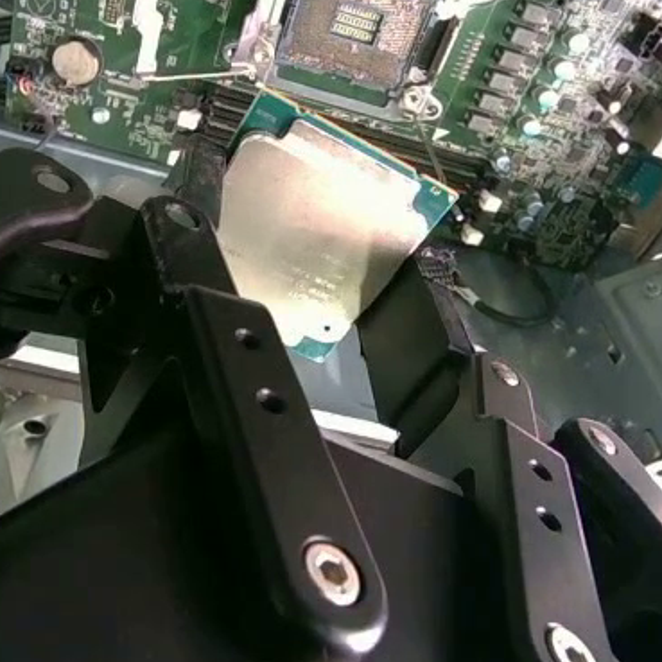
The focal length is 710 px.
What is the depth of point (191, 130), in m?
0.318
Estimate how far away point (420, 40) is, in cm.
30.3
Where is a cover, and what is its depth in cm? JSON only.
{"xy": [198, 2], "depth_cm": 30.2}
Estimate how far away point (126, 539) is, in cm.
6.6
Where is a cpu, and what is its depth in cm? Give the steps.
Location: (318, 225)
Edge pixels: (223, 185), (390, 279)
Apparent size = √((390 − 223)² + (279 − 185)²) = 192 px
True size ≈ 4.1 cm
Distance = focal length × true size ÷ apparent size = 710 × 4.1 ÷ 192 = 15.2 cm
